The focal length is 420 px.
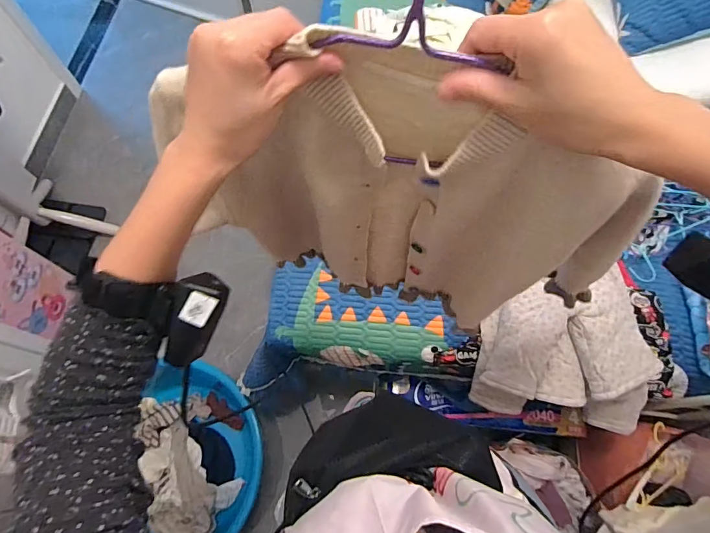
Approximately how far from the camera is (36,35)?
1.614m

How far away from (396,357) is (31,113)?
1.701 metres

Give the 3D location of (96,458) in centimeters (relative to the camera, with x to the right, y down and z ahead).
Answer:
(-16.7, 12.4, 26.9)

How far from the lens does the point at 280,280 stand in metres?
1.030

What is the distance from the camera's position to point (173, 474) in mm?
1198

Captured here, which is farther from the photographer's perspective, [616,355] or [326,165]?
[616,355]

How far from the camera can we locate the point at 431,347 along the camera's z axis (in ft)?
3.136

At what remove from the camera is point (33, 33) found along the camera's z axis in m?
1.594

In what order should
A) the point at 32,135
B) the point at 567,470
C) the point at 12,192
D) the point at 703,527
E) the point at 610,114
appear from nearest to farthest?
1. the point at 610,114
2. the point at 703,527
3. the point at 567,470
4. the point at 12,192
5. the point at 32,135

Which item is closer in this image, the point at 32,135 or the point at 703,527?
the point at 703,527

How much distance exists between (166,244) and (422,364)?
82.3 centimetres

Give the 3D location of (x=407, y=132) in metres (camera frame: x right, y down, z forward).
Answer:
(0.041, -0.104, 0.322)

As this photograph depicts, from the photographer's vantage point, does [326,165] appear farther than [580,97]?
Yes

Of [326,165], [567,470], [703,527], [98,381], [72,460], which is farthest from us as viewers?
[567,470]

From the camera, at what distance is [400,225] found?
0.442 metres

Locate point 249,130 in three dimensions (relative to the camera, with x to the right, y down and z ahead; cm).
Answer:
(-7.0, -9.0, 27.4)

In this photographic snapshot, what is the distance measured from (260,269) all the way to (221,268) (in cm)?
15.2

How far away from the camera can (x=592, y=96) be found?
0.223 meters

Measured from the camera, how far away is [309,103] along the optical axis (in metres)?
0.308

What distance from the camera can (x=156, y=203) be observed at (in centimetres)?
28.2

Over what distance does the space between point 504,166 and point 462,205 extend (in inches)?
2.62

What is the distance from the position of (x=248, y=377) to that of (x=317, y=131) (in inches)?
36.59

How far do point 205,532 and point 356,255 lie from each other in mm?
1077
